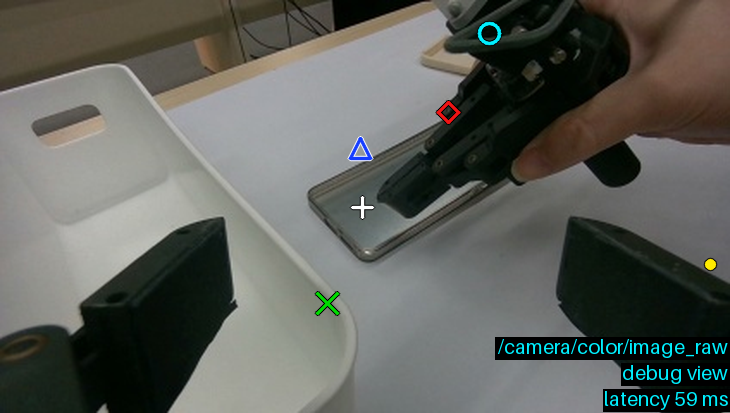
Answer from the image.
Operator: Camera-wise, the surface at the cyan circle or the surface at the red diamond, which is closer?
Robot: the surface at the cyan circle
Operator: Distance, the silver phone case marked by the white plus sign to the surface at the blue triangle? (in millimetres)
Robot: 75 mm
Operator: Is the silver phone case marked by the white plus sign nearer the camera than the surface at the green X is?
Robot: no
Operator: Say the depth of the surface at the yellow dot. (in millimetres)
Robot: 223 mm
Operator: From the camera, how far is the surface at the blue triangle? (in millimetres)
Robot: 324 mm
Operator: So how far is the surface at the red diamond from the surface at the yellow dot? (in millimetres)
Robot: 183 mm
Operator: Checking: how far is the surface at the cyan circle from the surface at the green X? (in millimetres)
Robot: 125 mm
